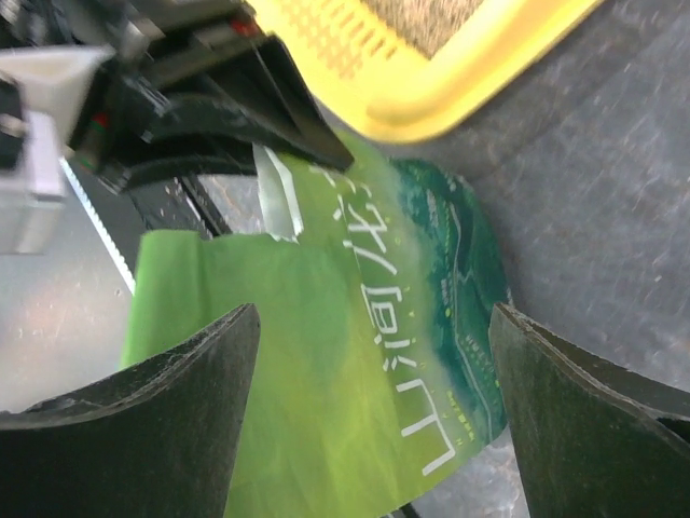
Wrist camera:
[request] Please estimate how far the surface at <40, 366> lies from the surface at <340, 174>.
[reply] 558mm
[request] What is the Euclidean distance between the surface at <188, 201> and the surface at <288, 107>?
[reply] 323mm
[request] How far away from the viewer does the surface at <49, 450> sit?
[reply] 57mm
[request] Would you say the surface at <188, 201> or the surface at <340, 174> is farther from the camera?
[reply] the surface at <188, 201>
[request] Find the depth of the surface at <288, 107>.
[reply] 243mm
